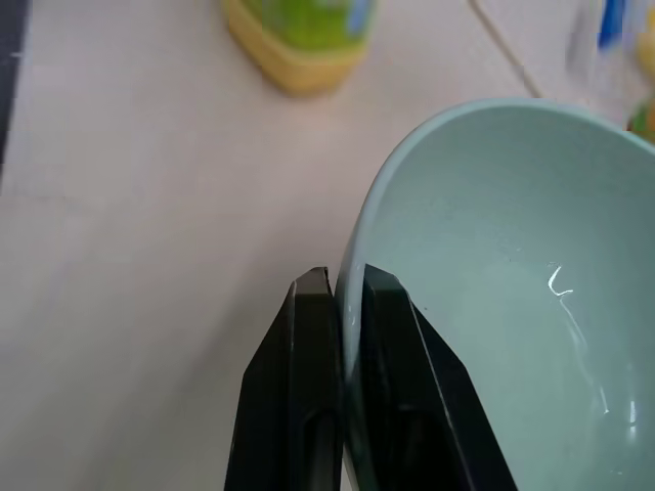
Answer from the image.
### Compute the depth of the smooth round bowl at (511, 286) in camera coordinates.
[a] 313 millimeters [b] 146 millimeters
b

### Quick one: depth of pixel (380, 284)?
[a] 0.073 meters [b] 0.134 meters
a

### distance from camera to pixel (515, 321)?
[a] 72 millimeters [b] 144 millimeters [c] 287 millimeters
b

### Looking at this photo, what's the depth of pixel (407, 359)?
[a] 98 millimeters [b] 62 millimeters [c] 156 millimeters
b

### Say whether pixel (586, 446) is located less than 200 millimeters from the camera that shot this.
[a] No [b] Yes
b

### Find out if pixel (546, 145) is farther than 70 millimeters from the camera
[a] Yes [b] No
a

